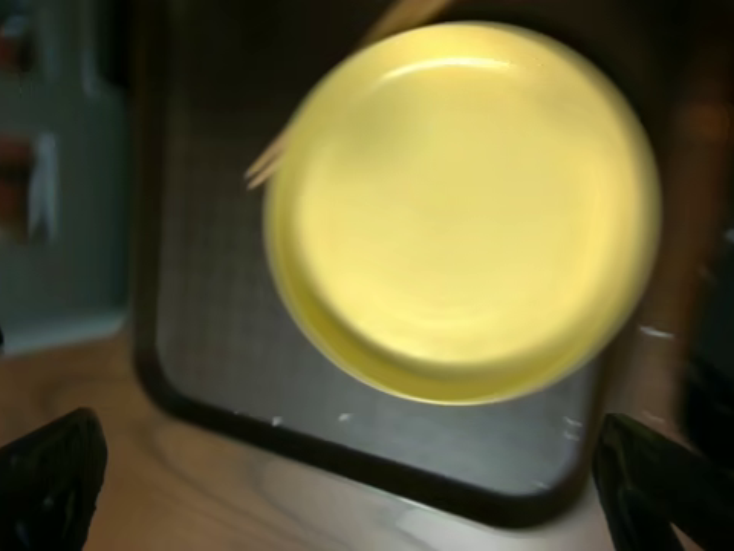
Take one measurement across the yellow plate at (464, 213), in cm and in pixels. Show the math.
Real size ~ 19.3 cm
Edge pixels: (265, 213), (658, 213)
Apparent size = 658 - 265 = 393 px
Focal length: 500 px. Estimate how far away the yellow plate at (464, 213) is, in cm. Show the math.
Distance = focal length * real size / apparent size = 500 * 19.3 / 393 = 24.6 cm
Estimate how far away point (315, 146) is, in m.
0.272
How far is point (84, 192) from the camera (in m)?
0.312
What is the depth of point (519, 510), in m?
0.260
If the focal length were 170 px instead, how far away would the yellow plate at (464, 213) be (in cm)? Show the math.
Distance = focal length * real size / apparent size = 170 * 19.3 / 393 = 8.3 cm
